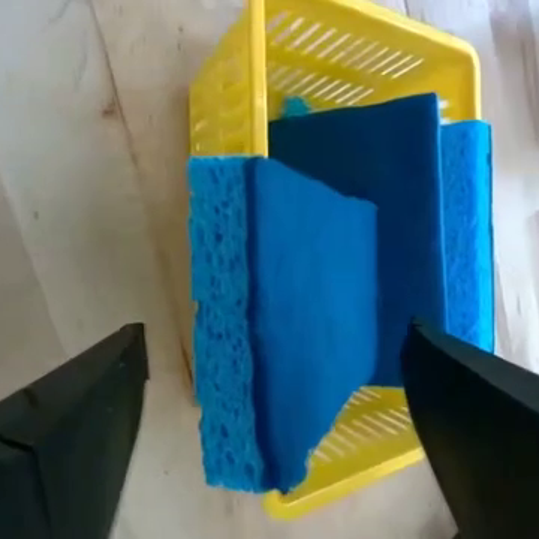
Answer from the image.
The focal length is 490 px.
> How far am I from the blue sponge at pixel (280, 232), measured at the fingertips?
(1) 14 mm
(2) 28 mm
(2)
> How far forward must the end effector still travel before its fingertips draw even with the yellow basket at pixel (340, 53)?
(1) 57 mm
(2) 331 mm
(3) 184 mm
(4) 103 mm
(4)
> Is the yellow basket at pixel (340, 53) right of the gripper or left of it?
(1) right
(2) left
(1)
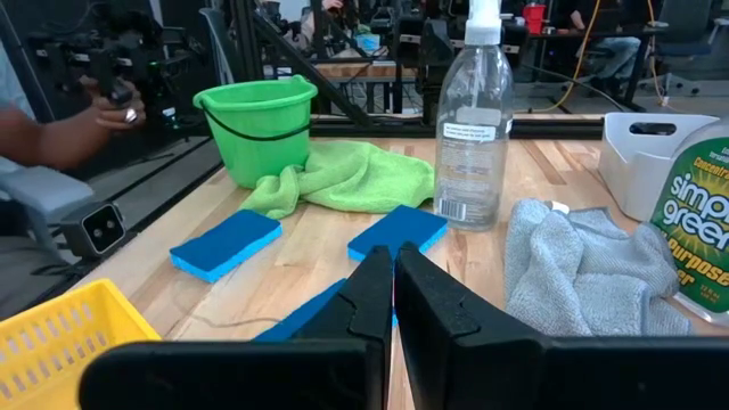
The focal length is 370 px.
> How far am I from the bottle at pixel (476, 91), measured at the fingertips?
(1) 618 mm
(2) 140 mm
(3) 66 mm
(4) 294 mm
(4)
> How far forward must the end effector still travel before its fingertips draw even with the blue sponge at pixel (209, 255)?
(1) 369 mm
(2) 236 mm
(2)
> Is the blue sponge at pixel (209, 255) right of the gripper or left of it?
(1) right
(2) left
(2)
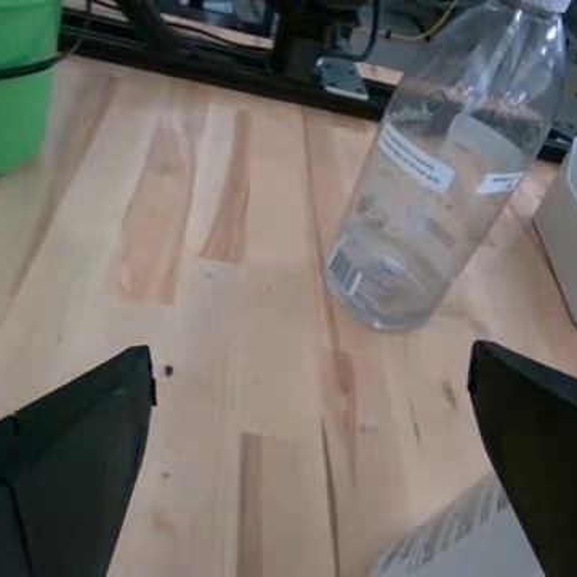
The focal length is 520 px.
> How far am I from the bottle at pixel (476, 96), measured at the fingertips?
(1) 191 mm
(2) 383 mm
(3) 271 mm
(1)
